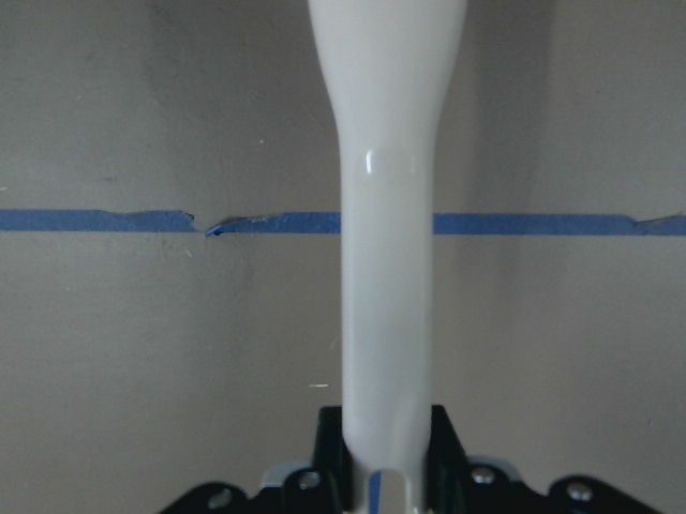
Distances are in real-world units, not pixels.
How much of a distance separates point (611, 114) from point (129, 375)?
0.820 ft

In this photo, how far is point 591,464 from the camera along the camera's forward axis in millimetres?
280

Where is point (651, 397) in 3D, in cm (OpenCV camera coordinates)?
(15.9, 7.6, 26.1)

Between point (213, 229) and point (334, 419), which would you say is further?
point (213, 229)

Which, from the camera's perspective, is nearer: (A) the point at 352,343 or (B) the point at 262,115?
(A) the point at 352,343

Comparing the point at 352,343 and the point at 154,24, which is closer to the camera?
the point at 352,343

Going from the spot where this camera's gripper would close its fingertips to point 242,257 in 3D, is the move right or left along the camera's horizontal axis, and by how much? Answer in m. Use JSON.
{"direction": "left", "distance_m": 0.058}

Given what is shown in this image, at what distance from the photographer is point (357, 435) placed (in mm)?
133

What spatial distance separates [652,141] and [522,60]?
0.066m

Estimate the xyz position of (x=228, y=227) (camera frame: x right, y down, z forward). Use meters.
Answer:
(-0.052, -0.011, 0.215)

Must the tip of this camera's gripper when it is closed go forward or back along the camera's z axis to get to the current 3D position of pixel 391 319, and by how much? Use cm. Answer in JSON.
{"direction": "back", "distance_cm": 2.9}

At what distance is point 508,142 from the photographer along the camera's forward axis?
0.658 feet

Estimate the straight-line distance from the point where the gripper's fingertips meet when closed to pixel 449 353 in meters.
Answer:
0.095

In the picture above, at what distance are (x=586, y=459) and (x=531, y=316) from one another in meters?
0.107

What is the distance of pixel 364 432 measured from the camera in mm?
133

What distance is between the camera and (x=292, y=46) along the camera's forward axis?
0.184 metres

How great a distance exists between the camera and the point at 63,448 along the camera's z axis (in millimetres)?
269

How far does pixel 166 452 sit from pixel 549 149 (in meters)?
0.247

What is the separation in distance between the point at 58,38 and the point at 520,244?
0.662 ft

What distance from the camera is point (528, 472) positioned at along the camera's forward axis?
0.928 ft

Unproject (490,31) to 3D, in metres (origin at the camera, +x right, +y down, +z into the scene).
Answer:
(0.052, -0.082, 0.183)

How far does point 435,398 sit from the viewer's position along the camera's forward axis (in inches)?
10.13

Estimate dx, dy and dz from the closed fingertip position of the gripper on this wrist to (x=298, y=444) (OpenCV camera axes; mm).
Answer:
(-39, 45, 111)

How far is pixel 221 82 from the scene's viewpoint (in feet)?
0.620

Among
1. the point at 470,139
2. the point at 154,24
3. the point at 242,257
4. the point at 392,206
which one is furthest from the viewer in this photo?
the point at 242,257

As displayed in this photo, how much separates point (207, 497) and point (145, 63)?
6.09 inches

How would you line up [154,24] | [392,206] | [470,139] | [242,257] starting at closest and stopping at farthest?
[392,206]
[154,24]
[470,139]
[242,257]
